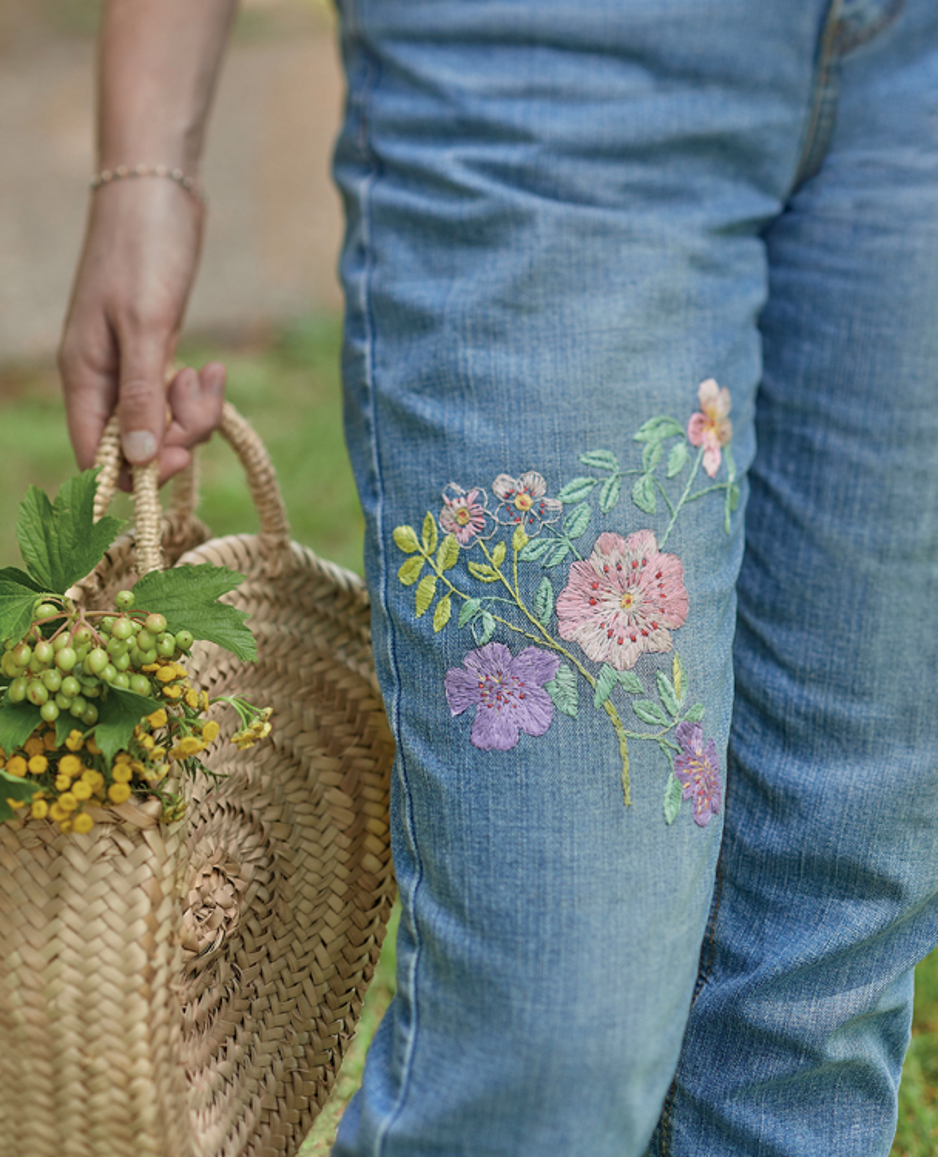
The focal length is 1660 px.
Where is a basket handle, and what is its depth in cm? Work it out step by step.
Position in the image: (190, 491)
Edges: (97, 485), (281, 495)
Apparent size = sqrt((281 - 97)^2 + (495 - 485)^2) = 184 px
Real size ≈ 10.2 cm
Depth = focal length * real size / apparent size = 1660 * 10.2 / 184 = 92.0 cm
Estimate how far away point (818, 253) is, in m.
0.89
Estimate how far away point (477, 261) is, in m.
0.85
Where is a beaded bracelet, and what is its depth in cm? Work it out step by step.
Position in the image: (150, 173)
Edges: (93, 176), (201, 185)
Apparent size = sqrt((201 - 93)^2 + (185 - 176)^2) = 108 px
Real size ≈ 6.1 cm
Depth = focal length * real size / apparent size = 1660 * 6.1 / 108 = 93.8 cm
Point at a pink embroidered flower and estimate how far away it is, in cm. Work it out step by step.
Position in the image: (624, 599)
Edges: (585, 651), (659, 551)
Apparent size = sqrt((659 - 585)^2 + (651 - 551)^2) = 124 px
Real size ≈ 6.0 cm
Depth = focal length * real size / apparent size = 1660 * 6.0 / 124 = 80.3 cm
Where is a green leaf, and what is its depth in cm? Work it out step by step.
Position in the image: (64, 532)
Edges: (45, 590), (85, 471)
Apparent size = sqrt((85 - 45)^2 + (590 - 471)^2) = 126 px
Real size ≈ 5.9 cm
Depth = focal length * real size / apparent size = 1660 * 5.9 / 126 = 77.7 cm
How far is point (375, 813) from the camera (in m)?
0.91
